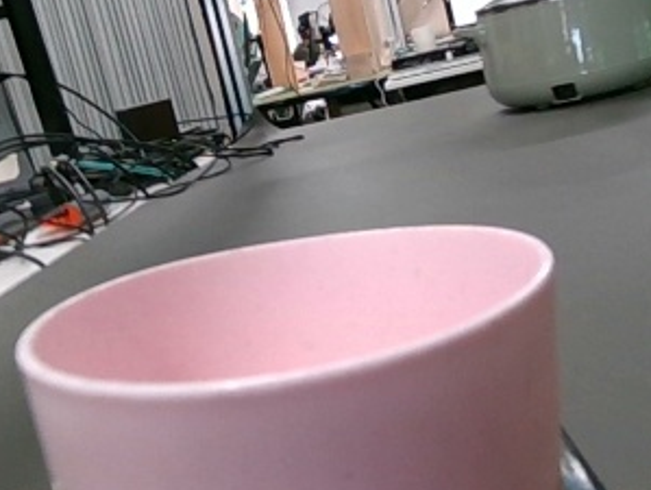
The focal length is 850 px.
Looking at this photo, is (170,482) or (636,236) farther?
(636,236)

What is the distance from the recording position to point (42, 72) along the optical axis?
130.5 cm

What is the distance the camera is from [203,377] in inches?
5.85

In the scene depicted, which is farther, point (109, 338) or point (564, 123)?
point (564, 123)

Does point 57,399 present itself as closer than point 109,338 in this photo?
Yes

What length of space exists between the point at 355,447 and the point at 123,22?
2.952 m

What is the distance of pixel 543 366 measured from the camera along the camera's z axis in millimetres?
105

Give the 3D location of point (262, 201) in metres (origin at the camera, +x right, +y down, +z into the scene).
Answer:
(-0.064, -0.047, 0.888)

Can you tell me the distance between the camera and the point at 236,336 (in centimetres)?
15.1

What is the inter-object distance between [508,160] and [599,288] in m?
0.396

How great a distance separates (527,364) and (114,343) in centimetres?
6.6

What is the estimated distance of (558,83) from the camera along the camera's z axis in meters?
1.012

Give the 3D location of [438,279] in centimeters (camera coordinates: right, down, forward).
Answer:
(1.9, 0.6, 14.4)

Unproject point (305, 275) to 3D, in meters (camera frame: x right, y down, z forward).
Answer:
(-0.003, 0.005, 0.155)

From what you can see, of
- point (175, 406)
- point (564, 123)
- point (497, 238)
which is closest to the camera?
point (175, 406)

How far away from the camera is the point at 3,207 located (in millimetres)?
1176

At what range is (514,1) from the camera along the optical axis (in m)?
1.022

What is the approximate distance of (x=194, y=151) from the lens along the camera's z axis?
144.4cm

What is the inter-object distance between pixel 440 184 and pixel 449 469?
658 millimetres

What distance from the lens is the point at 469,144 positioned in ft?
3.013

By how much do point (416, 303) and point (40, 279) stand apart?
2.183 feet

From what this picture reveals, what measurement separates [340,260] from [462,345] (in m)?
0.063

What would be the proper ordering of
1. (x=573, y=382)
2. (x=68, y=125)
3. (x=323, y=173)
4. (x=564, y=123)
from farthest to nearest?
(x=68, y=125)
(x=323, y=173)
(x=564, y=123)
(x=573, y=382)
